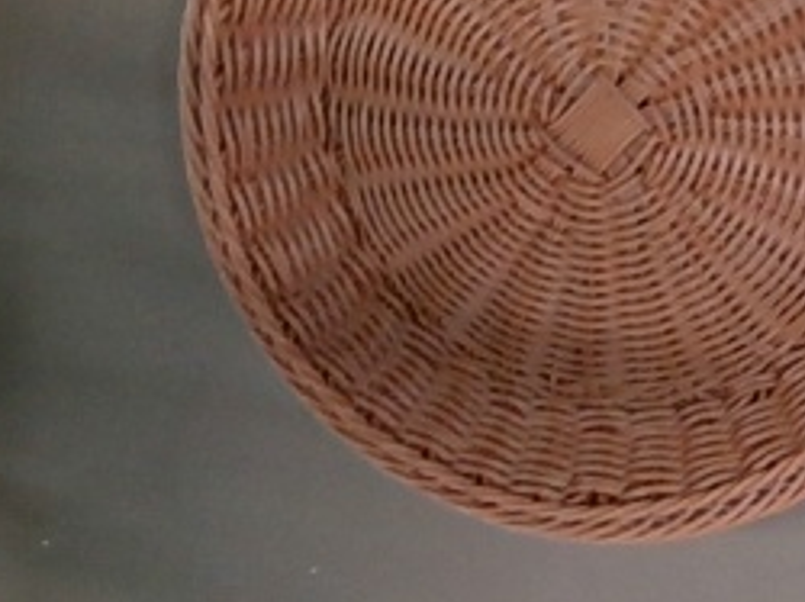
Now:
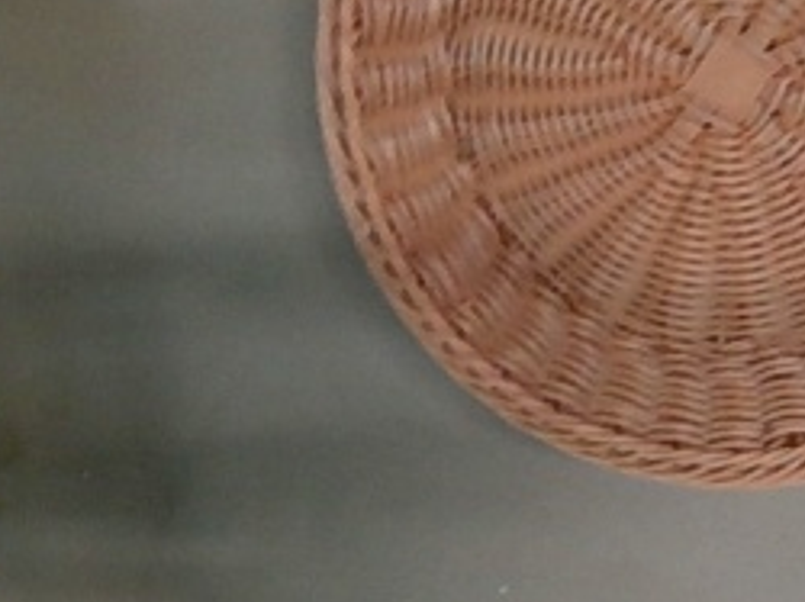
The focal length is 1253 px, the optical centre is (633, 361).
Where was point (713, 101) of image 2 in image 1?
[578, 146]
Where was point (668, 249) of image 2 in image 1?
[514, 280]
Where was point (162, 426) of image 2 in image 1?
[7, 344]
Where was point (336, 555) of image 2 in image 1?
[158, 503]
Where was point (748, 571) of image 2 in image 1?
out of view
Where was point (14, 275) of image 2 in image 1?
out of view
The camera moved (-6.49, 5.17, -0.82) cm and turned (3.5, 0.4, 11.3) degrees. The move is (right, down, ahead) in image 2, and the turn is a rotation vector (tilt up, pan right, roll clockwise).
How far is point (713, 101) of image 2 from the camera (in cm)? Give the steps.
Same point in image 1: (578, 146)
Lens distortion: small
Without the rotation = (578, 146) rotated by (-3.5, -0.4, -11.3) degrees = (537, 239)
Shift in x = 537 - 713 = -176 px
Pixels from centre = 537 - 633 = -96 px
Depth = (focal length * move right - pixels from centre * move ahead) / shift = (1253 * (-6.49) - (-96) * (-0.82)) / (-176) = (-8131.97 - 78.72) / (-176) = -8210.69 / (-176) = 46.7 cm
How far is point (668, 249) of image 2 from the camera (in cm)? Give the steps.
Same point in image 1: (514, 280)
Lens distortion: small
Without the rotation = (514, 280) rotated by (-3.5, -0.4, -11.3) degrees = (499, 382)
Shift in x = 499 - 668 = -169 px
Pixels from centre = 499 - 633 = -134 px
Depth = (focal length * move right - pixels from centre * move ahead) / shift = (1253 * (-6.49) - (-134) * (-0.82)) / (-169) = (-8131.97 - 109.88) / (-169) = -8241.85 / (-169) = 48.8 cm
